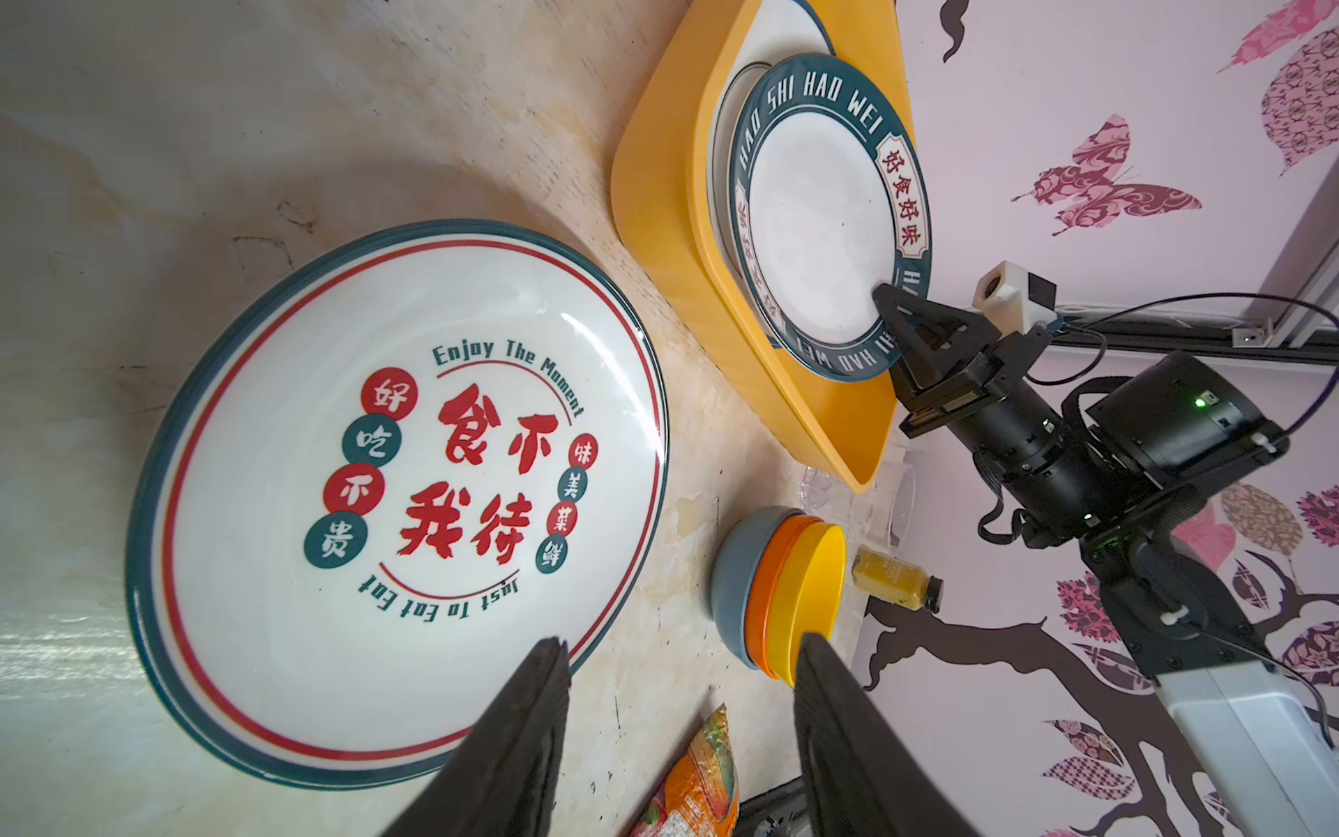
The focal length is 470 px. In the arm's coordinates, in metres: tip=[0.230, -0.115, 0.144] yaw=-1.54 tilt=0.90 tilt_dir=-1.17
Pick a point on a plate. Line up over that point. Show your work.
Plate: pixel (402, 495)
Where the gripper would land: (409, 507)
Error right in the picture ≈ -0.003 m
Error up in the picture ≈ 0.005 m
Picture right, in the arm's axes = (cos(yaw), sin(yaw)) = (cos(-1.54), sin(-1.54)) = (0.031, -1.000)
Picture up, in the arm's axes = (-sin(yaw), cos(yaw)) = (1.000, 0.031)
Move = error right * picture right + error up * picture up = -0.003 * (0.031, -1.000) + 0.005 * (1.000, 0.031) = (0.005, 0.003) m
New position = tip + move = (0.230, -0.115) + (0.005, 0.003) = (0.235, -0.112) m
Distance to move = sqrt(0.005^2 + 0.003^2) = 0.006 m
Lined up before the move (within 0.02 m)? 0.006 < 0.02, so yes
